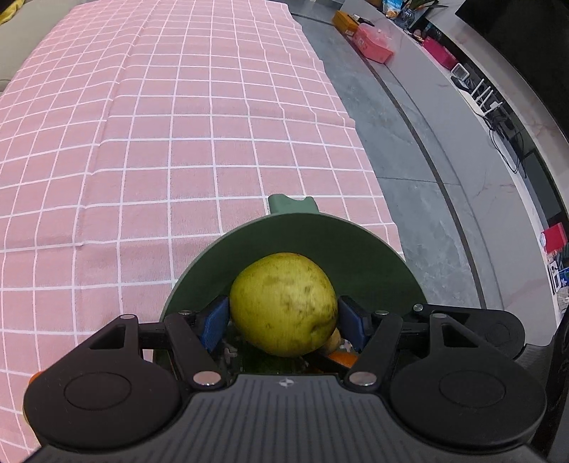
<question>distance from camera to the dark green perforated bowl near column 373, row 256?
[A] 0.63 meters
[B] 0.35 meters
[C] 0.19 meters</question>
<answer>[C]</answer>
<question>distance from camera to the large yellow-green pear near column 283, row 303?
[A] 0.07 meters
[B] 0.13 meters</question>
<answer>[B]</answer>
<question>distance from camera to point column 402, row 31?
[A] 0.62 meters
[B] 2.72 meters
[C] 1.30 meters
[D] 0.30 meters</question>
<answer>[C]</answer>
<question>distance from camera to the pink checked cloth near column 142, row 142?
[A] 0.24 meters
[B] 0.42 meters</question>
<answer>[A]</answer>
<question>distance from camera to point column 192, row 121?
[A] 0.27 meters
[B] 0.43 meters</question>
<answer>[A]</answer>
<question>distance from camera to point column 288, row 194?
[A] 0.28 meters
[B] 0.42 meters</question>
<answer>[A]</answer>
